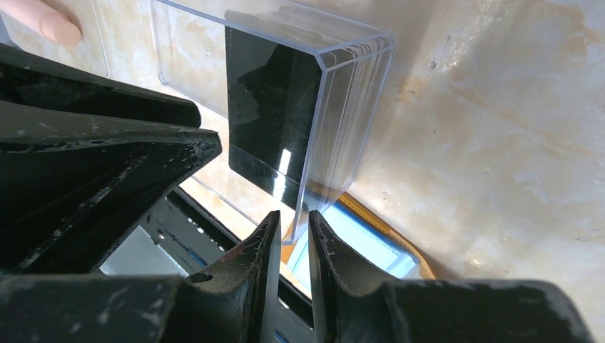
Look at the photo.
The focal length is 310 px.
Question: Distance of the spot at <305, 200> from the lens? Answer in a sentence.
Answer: The scene depth at the spot at <305, 200> is 14.8 cm.

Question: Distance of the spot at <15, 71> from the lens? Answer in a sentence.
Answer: The scene depth at the spot at <15, 71> is 9.1 cm.

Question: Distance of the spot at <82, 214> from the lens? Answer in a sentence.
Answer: The scene depth at the spot at <82, 214> is 10.0 cm.

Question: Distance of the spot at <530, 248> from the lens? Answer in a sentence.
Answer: The scene depth at the spot at <530, 248> is 14.5 cm.

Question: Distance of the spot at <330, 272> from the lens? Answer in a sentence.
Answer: The scene depth at the spot at <330, 272> is 7.7 cm.

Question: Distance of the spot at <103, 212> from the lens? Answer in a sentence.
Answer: The scene depth at the spot at <103, 212> is 10.8 cm.

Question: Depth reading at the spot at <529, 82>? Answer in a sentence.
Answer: The spot at <529, 82> is at a depth of 11.8 cm.

